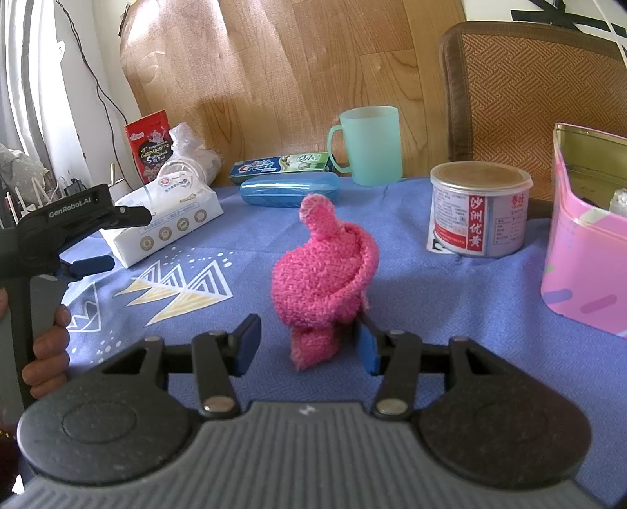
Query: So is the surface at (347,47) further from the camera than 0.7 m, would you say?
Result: No
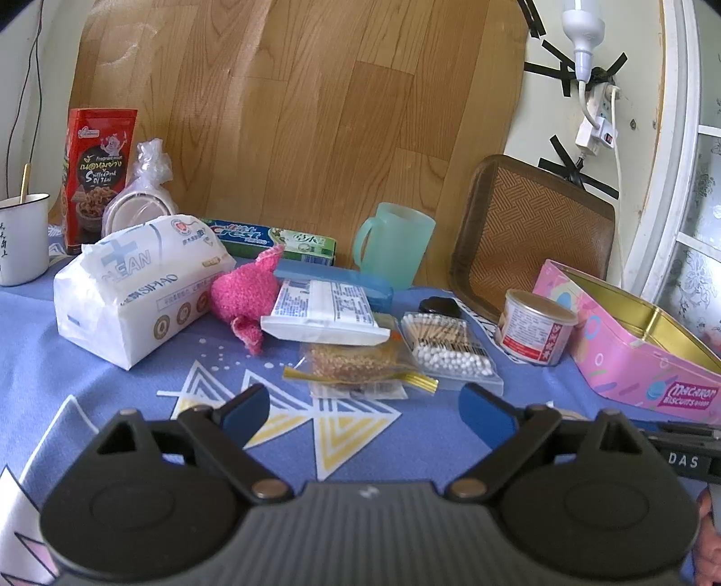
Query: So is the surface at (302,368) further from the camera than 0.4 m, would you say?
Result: No
